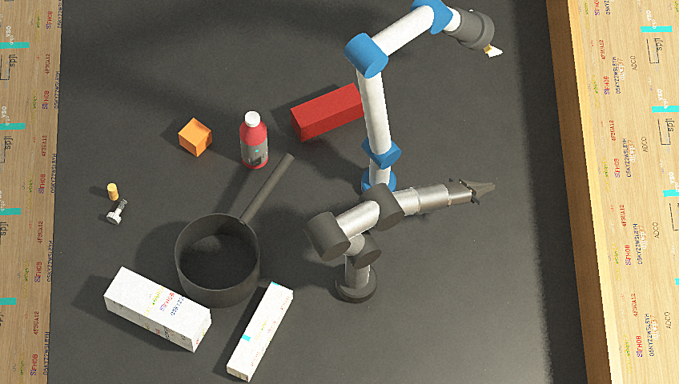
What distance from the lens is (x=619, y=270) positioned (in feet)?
14.553

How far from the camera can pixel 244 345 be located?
3.339m

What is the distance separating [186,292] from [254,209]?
8.59 inches

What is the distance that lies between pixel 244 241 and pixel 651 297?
1381mm

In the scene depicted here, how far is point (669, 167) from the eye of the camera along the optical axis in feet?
15.003

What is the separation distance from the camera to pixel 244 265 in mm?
3454

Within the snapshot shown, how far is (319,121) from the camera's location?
3541mm

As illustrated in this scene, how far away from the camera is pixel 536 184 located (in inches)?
139.77

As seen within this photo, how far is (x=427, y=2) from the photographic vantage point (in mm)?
3135

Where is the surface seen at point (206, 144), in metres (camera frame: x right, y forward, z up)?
(-0.280, 3.564, 0.100)

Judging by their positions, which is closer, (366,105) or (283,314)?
(366,105)

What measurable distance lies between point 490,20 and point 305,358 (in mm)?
759

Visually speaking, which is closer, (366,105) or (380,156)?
(366,105)

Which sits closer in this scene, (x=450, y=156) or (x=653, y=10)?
(x=450, y=156)

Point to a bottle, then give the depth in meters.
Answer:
(254, 141), 3.448 meters

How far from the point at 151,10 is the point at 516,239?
95.0cm

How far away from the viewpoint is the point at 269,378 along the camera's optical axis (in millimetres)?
3350

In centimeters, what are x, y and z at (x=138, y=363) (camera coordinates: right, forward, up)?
(-39.7, 336.1, -34.0)
